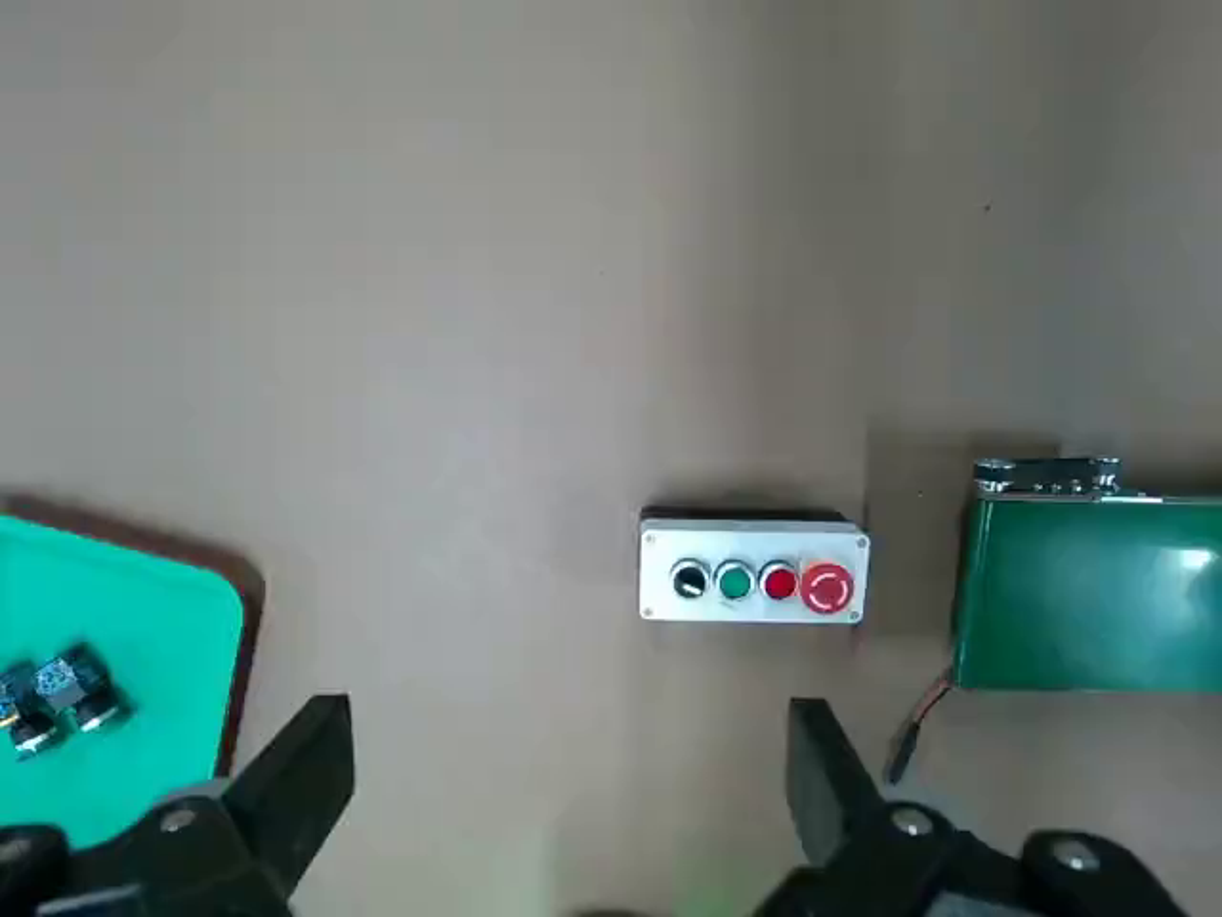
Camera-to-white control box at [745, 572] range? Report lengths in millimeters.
547 millimeters
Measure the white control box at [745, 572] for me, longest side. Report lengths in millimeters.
168 millimeters
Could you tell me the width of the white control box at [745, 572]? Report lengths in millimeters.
76 millimeters
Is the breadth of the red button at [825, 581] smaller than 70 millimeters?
yep
